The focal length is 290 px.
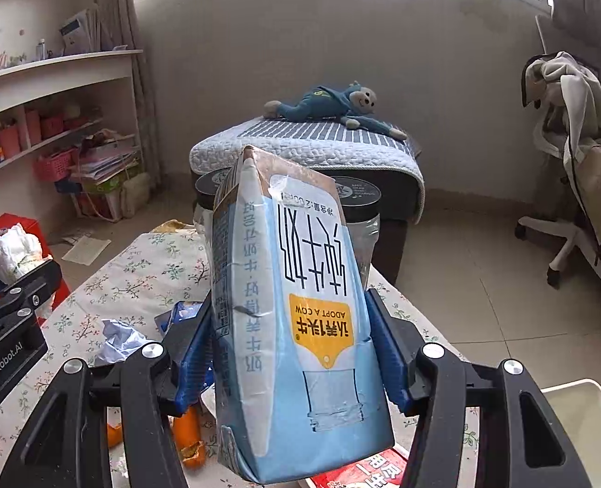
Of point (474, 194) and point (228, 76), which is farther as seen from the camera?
point (474, 194)

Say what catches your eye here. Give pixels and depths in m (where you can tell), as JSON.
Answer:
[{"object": "white bin", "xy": [583, 423]}, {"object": "red snack wrapper", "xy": [365, 485]}, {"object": "light-blue milk carton", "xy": [295, 320], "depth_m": 0.080}]

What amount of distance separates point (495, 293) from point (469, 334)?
0.711 ft

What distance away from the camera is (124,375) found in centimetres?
6.2

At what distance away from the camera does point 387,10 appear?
79.6 cm

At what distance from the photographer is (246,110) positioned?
1.119 metres

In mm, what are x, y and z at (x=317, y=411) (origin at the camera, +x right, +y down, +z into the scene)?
(5, 49, 73)

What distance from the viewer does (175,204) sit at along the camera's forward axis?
1234 millimetres

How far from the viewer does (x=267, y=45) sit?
0.951 metres

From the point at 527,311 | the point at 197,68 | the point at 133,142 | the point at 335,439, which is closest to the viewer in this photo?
the point at 335,439

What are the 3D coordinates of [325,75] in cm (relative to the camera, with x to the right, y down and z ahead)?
(10.3, -66.1, 99.3)

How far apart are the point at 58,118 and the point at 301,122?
1.057m

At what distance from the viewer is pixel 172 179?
133.4 cm

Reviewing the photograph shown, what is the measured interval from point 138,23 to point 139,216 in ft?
2.953

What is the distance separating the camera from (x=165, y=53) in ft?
3.261

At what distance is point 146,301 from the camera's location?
38.1cm

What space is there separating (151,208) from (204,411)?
1.162 metres

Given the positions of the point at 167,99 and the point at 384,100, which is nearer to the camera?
the point at 384,100
